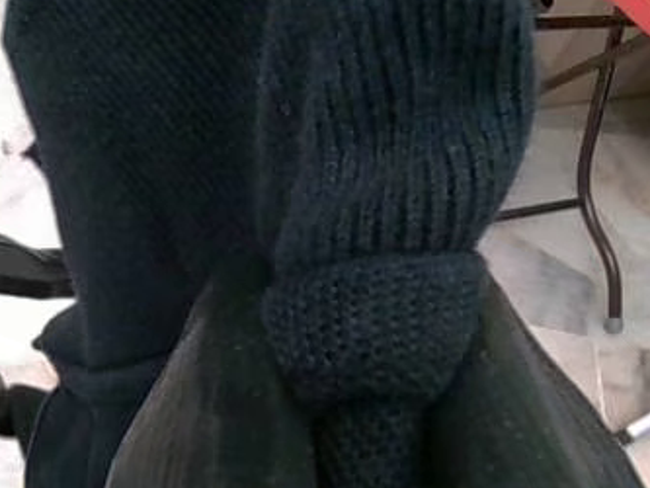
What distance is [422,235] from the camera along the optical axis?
0.064 metres

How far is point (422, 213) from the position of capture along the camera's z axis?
6.4 centimetres

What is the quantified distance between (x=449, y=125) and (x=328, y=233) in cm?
1.3

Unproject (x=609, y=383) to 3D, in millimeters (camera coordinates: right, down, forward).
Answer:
(436, 218, 1280)

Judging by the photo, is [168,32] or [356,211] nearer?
[356,211]

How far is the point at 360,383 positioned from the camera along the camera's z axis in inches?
2.39

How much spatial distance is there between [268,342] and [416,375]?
0.039ft

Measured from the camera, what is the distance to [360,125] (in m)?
0.066

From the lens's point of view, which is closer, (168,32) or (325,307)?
(325,307)

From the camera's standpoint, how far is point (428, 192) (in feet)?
0.213

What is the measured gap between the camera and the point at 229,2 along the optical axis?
0.287ft

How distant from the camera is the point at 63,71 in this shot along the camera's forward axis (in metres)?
0.094

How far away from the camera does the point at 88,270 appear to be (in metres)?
0.111

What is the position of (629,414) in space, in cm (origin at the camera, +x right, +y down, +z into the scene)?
(45.5, 26.0, 125.2)

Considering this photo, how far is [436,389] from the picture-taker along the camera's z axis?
62mm

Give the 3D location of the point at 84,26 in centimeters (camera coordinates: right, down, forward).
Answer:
(-2.8, -2.6, 9.1)

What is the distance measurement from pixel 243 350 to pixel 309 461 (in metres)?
0.011

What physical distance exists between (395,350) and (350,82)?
0.022 metres

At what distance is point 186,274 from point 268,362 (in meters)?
0.048
